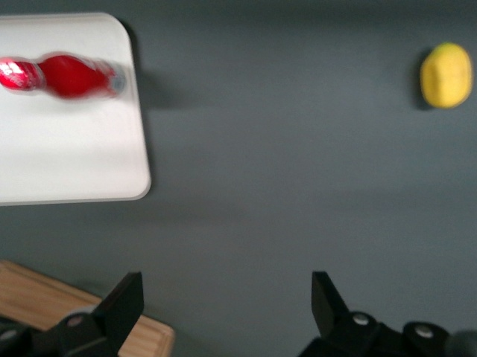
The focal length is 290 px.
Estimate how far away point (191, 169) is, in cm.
45.4
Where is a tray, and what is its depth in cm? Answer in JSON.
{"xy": [66, 149], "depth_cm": 43.8}
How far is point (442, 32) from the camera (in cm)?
40.2
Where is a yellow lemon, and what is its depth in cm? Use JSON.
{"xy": [446, 74], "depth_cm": 37.4}
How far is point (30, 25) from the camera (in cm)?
38.7
